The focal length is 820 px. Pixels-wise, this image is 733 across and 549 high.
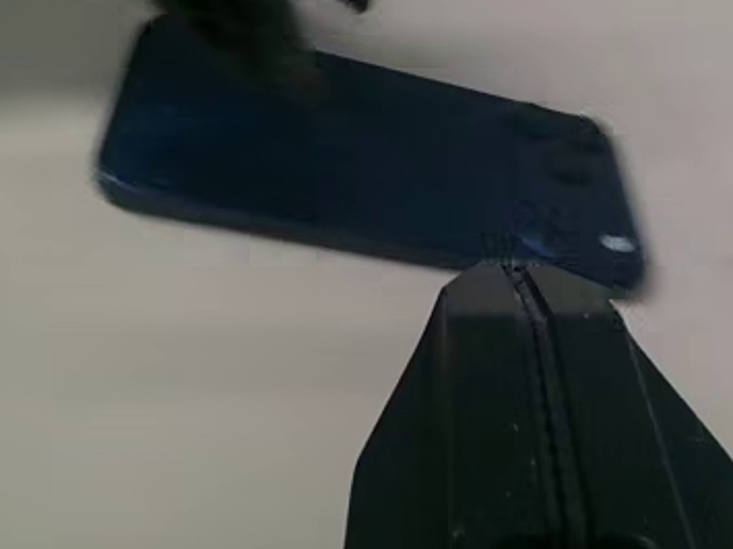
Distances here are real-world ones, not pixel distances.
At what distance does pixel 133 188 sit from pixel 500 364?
159 millimetres

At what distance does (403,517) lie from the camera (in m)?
0.062

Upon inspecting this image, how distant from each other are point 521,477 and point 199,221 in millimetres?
164

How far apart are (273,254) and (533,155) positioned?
9.6 cm

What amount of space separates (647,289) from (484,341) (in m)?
0.188

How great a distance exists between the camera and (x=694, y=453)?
6.4 cm

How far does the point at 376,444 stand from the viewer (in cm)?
6.9

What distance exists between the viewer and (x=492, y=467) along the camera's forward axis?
6.2 cm

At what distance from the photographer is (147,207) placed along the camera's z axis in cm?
21.1

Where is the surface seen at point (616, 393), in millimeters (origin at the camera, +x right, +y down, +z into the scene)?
(21, 10, 67)

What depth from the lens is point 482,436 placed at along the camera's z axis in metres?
0.064

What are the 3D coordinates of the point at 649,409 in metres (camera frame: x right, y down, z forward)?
(0.023, 0.011, 0.066)

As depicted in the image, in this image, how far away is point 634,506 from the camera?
0.195 ft

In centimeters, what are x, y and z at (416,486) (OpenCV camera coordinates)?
(0.4, 1.6, 6.3)

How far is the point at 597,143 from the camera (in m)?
0.271

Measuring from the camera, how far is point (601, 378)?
0.224ft
